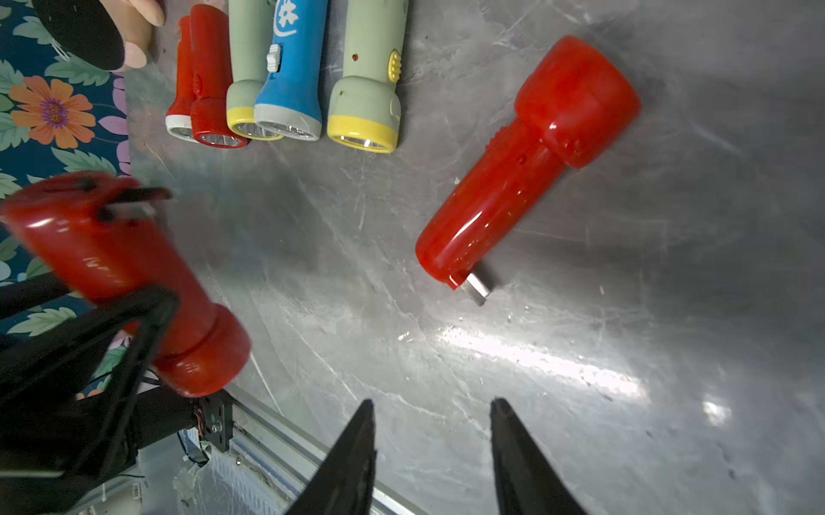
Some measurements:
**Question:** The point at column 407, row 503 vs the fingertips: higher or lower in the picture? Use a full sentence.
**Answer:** In the picture, the point at column 407, row 503 appears lower than the fingertips.

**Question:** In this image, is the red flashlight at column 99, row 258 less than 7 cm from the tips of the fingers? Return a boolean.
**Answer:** false

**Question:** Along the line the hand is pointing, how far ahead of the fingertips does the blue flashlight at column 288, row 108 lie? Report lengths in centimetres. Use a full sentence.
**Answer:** For the fingertips to be even with the blue flashlight at column 288, row 108, the arm must advance 17.4 cm.

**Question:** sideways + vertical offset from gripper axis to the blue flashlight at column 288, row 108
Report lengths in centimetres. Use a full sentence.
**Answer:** To line the gripper up with the blue flashlight at column 288, row 108, it should move 10.5 cm to the left and 8.1 cm up.

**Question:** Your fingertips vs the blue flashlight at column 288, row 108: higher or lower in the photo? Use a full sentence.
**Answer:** In the photo, the fingertips appear lower than the blue flashlight at column 288, row 108.

